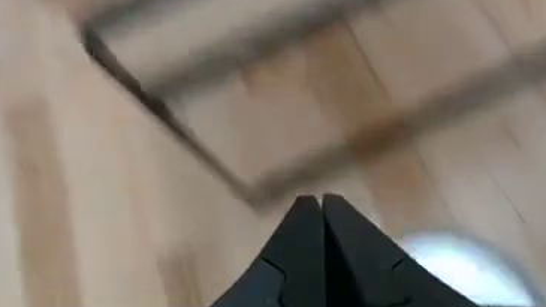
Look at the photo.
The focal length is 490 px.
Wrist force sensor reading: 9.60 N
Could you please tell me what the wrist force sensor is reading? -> The wrist force sensor is reading 9.60 N.
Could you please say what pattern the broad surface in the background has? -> Wood planks in lighter and darker tones
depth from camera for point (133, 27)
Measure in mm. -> The estimated depth of point (133, 27) from the camera is 363 millimetres.
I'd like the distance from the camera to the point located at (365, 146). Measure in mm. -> Judging by eye, the point located at (365, 146) is 287 millimetres from the camera.
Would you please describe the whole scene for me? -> A black gripper reaches in from the bottom edge over a light wooden surface. A blurry, greyish-brown frame-like structure with straight bars runs across the upper part of the view. At the lower right there is a rounded object with a very bright white area.
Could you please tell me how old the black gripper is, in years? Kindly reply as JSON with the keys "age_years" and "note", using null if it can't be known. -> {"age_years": null, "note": "The gripper's age can't be told from the photo."}
